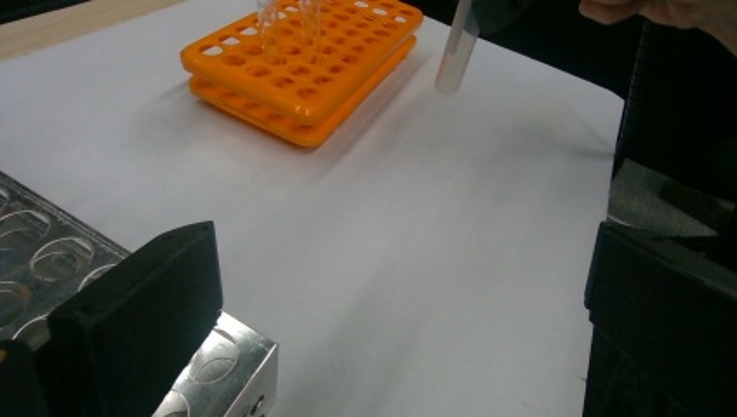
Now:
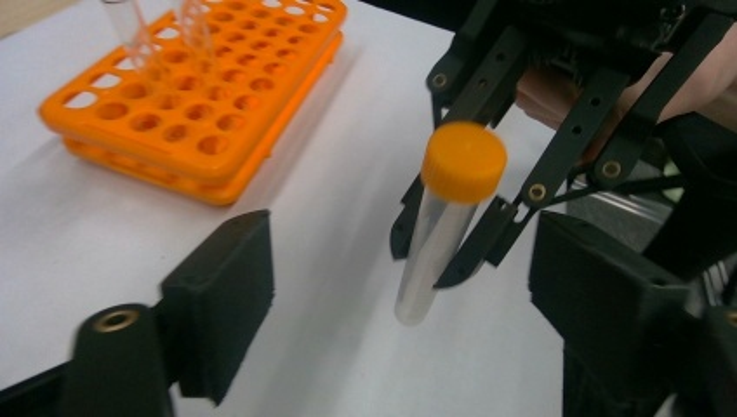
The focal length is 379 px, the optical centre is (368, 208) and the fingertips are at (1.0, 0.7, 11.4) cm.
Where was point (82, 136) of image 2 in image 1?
[210, 75]
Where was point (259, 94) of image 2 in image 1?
[347, 66]
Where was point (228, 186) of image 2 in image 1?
[315, 132]
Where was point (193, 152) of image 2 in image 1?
[293, 96]
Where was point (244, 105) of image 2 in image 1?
[334, 71]
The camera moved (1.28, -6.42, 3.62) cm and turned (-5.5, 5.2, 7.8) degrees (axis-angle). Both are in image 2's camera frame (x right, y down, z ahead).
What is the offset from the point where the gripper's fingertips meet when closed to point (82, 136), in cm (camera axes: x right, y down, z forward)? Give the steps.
Same point in image 1: (210, 75)
Lens distortion: small
With the camera's turn undone = (210, 75) rotated by (5.5, -5.2, -7.8) degrees = (140, 53)
Shift in y = 53 − 136 = -83 px
Pixels from centre = 53 − 208 = -155 px
Depth = (focal length × move down − pixels from centre × move ahead) ÷ shift = (379 × (-6.42) − (-155) × 3.62) ÷ (-83) = (-2433.18 − (-561.1)) ÷ (-83) = -1872.08 ÷ (-83) = 22.6 cm
Right of the camera ≈ -17.3 cm
Down from the camera ≈ -4.4 cm
From the fingertips = (right, down, depth) − fingertips = (-17.3, -4.4, 22.6) − (1.0, 0.7, 11.4) = (-18.3, -5.1, 11.2) cm
Between the fingers? no
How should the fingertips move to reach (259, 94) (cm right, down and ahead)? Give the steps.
Same point in image 1: (347, 66)
Lens distortion: small
With the camera's turn undone = (347, 66) rotated by (5.5, -5.2, -7.8) degrees = (288, 28)
Shift in y = 28 − 94 = -66 px
Pixels from centre = 28 − 208 = -180 px
Depth = (focal length × move down − pixels from centre × move ahead) ÷ shift = (379 × (-6.42) − (-180) × 3.62) ÷ (-66) = (-2433.18 − (-651.6)) ÷ (-66) = -1781.58 ÷ (-66) = 27.0 cm
Right of the camera = (x − centre x) × depth ÷ focal length = (259 − 368) × 27.0 ÷ 379 = -7.8 cm
Down from the camera = (y − centre y) × depth ÷ focal length = (94 − 208) × 27.0 ÷ 379 = -8.1 cm
From the fingertips = (right, down, depth) − fingertips = (-7.8, -8.1, 27.0) − (1.0, 0.7, 11.4) = (-8.8, -8.8, 15.6) cm
Between the fingers? no
